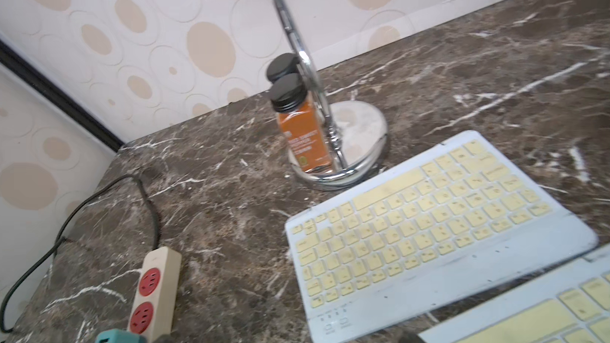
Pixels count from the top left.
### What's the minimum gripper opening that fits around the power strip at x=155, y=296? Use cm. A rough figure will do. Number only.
5

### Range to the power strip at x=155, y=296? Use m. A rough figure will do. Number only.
0.33

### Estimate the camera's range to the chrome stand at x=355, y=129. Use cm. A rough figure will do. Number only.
34

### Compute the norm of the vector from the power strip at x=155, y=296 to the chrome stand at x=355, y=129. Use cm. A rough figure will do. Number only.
34

